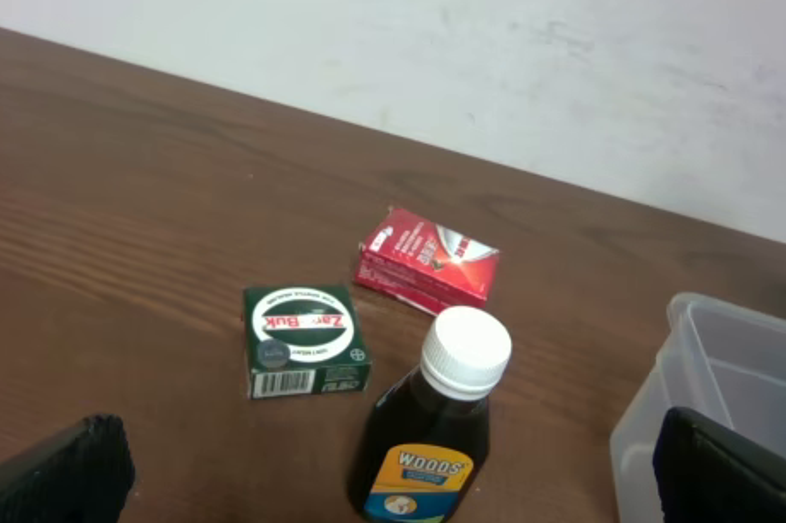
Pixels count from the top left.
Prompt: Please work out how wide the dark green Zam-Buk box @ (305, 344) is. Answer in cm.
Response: 6.0 cm.

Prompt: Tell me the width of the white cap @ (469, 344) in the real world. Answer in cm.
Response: 2.8 cm.

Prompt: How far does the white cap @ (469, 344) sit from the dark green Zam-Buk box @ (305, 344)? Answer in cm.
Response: 12.3 cm.

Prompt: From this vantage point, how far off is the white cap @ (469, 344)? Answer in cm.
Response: 19.5 cm.

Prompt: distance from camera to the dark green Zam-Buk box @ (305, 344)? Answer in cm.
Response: 29.3 cm.

